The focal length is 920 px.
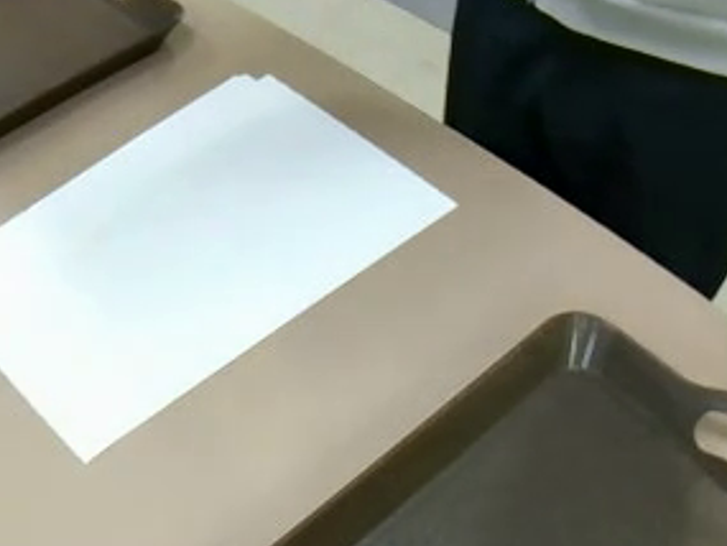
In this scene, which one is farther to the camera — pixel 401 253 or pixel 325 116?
pixel 325 116

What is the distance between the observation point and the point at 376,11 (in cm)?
234.7

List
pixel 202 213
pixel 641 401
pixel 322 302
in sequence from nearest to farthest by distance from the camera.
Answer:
pixel 641 401 < pixel 322 302 < pixel 202 213

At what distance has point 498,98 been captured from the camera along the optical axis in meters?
0.829

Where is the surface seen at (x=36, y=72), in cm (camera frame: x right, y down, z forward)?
(-27.7, -17.9, 75.2)

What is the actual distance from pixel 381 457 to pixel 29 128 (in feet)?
1.353

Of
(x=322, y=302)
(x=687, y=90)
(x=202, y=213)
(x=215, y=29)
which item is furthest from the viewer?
(x=215, y=29)

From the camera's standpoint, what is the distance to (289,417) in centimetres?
52.1

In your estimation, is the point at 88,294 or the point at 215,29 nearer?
the point at 88,294

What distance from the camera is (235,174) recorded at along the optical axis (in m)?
0.659

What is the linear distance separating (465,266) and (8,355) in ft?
0.981

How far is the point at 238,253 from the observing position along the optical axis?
0.607 meters

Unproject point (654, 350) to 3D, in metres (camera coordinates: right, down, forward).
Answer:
(0.179, 0.044, 0.547)

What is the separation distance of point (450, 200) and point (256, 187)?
136 millimetres

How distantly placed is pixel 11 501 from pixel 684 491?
38.1 centimetres

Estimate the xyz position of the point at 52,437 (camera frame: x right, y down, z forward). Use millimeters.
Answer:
(-183, 95, 516)

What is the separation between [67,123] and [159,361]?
0.262 m

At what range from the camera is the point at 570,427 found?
507mm

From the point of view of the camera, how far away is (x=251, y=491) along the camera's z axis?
48.9 centimetres

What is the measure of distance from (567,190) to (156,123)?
0.375m

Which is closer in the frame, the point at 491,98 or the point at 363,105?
the point at 363,105

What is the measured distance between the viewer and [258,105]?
0.711 meters

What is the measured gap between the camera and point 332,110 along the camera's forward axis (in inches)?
27.76
